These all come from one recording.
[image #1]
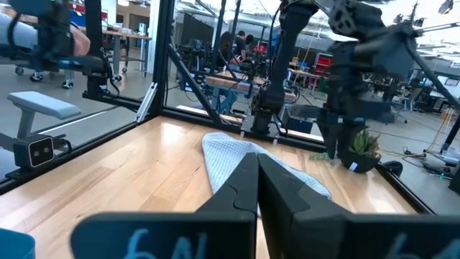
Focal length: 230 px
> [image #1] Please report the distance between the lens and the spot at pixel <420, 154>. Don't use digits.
Three hundred fifty-six centimetres.
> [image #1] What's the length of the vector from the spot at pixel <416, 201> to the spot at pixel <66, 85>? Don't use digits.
Four hundred four centimetres.
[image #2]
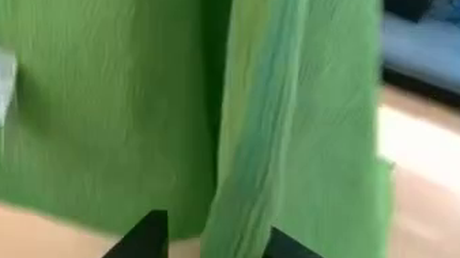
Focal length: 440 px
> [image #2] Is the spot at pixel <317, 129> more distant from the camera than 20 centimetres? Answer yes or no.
No.
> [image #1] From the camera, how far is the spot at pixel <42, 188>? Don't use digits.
Thirty-seven centimetres.
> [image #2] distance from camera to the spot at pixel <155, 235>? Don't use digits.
Eight centimetres.
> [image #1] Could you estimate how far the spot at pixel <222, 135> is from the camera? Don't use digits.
Seventy centimetres.
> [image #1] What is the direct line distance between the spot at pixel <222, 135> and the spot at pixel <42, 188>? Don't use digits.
Forty-three centimetres.
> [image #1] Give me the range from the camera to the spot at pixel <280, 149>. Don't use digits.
Seventy-two centimetres.
